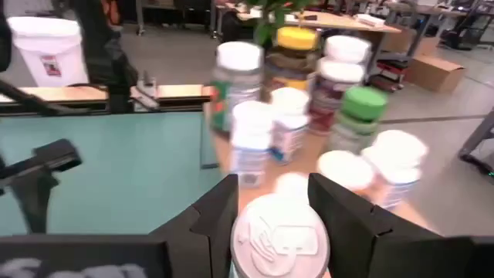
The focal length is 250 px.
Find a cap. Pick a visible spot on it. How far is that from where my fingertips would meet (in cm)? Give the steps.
Where the fingertips would meet: at (272, 182), depth ≈ 10.9 cm
Cap: at (296, 38), depth ≈ 29.7 cm
Ahead = object depth - fingertip depth = 29.7 - 10.9 = 18.8 cm
Right of the fingertips ≈ 4.7 cm
Down from the fingertips ≈ -13.9 cm
Straight-line distance = sqrt(ahead^2 + right^2 + down^2) = sqrt(18.8^2 + 4.7^2 + (-13.9)^2) = 23.8 cm
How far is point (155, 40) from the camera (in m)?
3.483
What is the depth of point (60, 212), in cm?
37.9
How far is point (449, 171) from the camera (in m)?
1.978
